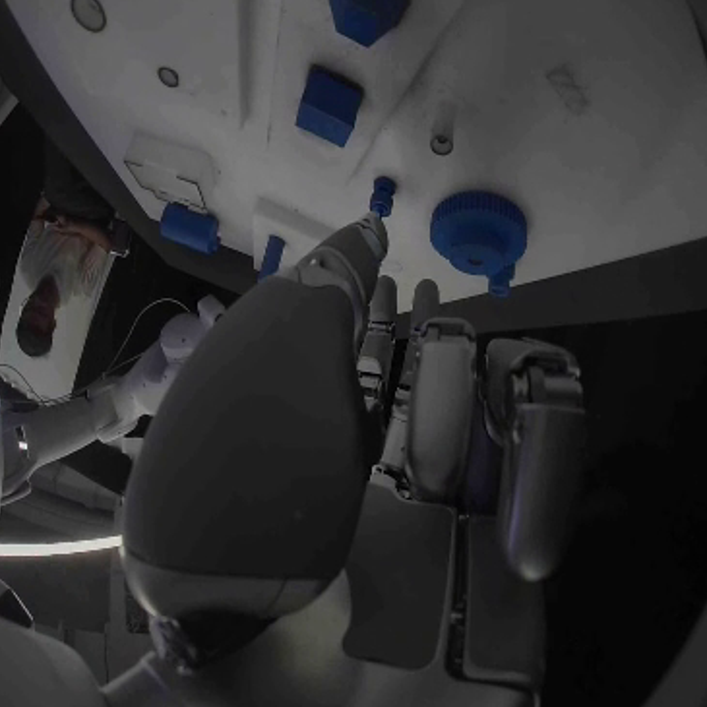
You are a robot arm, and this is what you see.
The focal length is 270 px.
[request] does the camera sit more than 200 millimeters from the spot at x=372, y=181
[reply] No.
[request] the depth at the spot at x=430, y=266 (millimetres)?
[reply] Around 225 millimeters.
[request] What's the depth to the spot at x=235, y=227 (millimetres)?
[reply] Around 261 millimeters.
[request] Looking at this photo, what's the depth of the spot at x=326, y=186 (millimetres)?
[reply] Around 162 millimeters.
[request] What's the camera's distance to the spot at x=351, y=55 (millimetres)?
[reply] Around 71 millimeters.
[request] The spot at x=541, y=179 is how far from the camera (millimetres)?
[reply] Around 103 millimeters.
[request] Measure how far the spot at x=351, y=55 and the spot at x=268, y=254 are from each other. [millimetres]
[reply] Around 165 millimeters.
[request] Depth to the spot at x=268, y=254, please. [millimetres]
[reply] Around 216 millimeters.
